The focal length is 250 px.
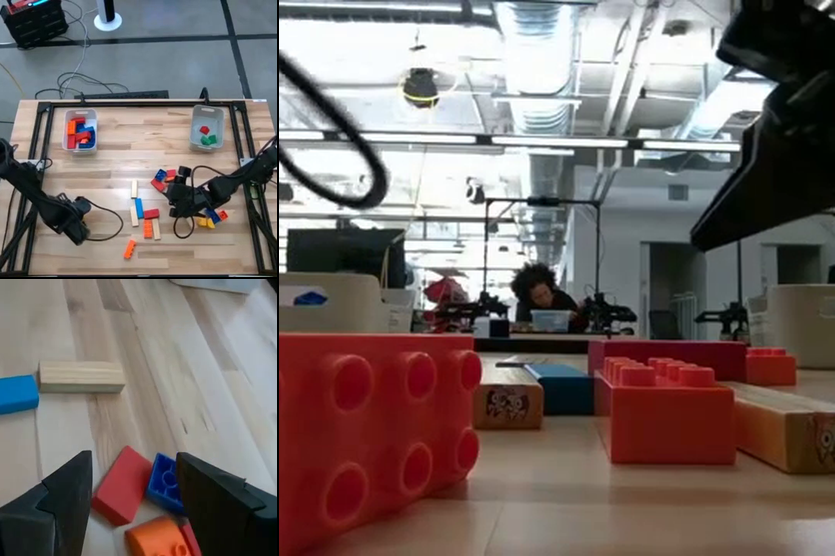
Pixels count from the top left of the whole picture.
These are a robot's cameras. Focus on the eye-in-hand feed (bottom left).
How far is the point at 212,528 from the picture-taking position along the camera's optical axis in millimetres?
76

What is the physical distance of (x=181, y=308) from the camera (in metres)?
0.35

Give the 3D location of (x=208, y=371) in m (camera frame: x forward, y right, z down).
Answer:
(0.306, 0.081, -0.055)

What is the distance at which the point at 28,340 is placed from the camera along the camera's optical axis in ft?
0.74

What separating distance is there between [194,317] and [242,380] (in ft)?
0.35

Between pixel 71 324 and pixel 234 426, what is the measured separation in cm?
20.3

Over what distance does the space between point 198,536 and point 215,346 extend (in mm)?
295

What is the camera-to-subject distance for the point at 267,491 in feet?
0.83

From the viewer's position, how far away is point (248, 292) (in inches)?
17.02

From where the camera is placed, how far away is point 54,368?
20.4 centimetres

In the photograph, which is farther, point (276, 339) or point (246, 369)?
point (276, 339)

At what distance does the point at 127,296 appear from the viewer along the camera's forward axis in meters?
0.32

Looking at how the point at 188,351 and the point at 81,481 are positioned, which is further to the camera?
the point at 188,351

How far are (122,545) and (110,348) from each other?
0.19m

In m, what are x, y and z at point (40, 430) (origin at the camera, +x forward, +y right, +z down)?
(0.190, -0.078, 0.010)

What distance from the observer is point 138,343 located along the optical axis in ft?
0.93

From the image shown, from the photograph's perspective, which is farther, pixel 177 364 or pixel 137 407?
pixel 177 364
